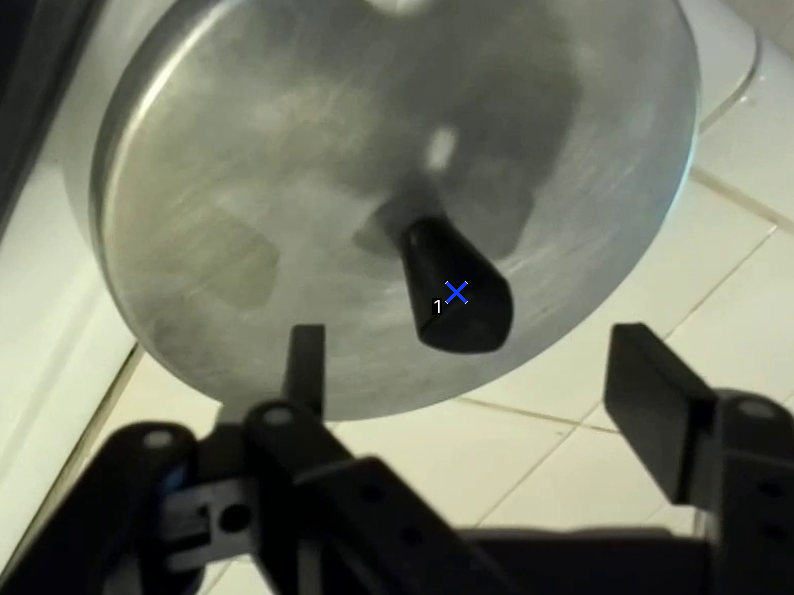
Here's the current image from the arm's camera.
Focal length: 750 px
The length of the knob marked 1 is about 0.035 m.
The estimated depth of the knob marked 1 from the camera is 0.165 m.
